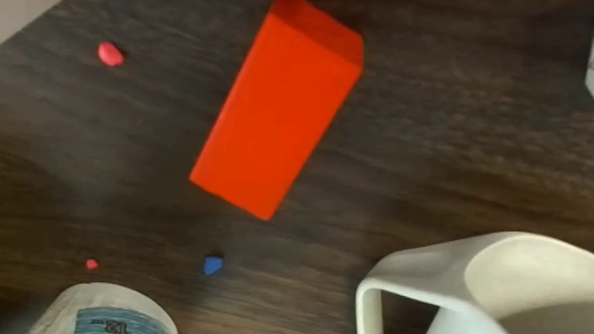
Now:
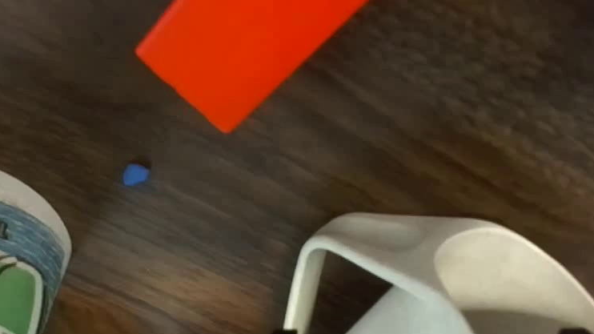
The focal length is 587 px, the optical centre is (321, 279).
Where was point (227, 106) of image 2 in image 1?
[262, 200]
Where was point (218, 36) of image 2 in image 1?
[243, 153]
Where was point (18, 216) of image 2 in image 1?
[134, 316]
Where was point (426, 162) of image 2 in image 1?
[441, 201]
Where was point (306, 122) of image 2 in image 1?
[333, 193]
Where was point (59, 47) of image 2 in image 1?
[139, 184]
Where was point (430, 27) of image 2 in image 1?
[409, 98]
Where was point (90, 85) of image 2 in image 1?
[165, 206]
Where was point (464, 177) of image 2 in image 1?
[477, 205]
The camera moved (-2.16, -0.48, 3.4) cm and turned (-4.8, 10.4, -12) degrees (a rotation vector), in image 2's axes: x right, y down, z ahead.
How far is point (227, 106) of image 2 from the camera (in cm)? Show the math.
In image 1: (262, 200)
Lens distortion: small
Without the rotation = (262, 200) rotated by (4.8, -10.4, 12) degrees = (174, 123)
Shift in x = 174 - 227 = -53 px
Pixels from centre = 174 - 321 = -147 px
Depth = (focal length × move right - pixels from centre × move ahead) / shift = (587 × (-2.16) - (-147) × 3.4) / (-53) = (-1267.92 - (-499.8)) / (-53) = -768.12 / (-53) = 14.5 cm
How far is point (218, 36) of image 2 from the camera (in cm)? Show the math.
In image 1: (243, 153)
Lens distortion: small
Without the rotation = (243, 153) rotated by (4.8, -10.4, 12) degrees = (164, 69)
Shift in x = 164 - 218 = -54 px
Pixels from centre = 164 - 321 = -157 px
Depth = (focal length × move right - pixels from centre × move ahead) / shift = (587 × (-2.16) - (-157) × 3.4) / (-54) = (-1267.92 - (-533.8)) / (-54) = -734.12 / (-54) = 13.6 cm
